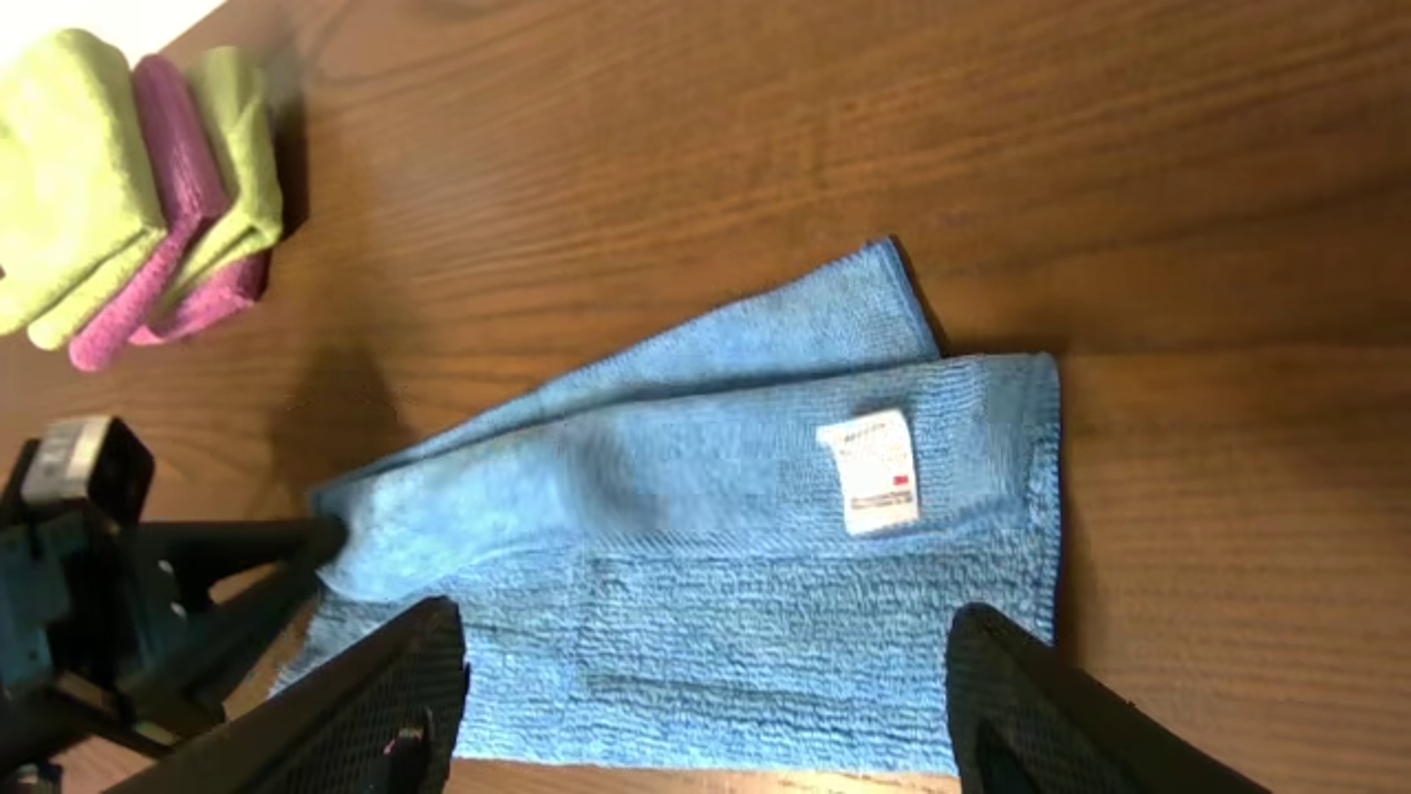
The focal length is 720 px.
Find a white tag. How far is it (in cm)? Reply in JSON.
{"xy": [869, 473], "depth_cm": 19.9}
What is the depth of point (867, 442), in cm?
20.0
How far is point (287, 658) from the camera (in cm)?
34.6
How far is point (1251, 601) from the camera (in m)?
0.158
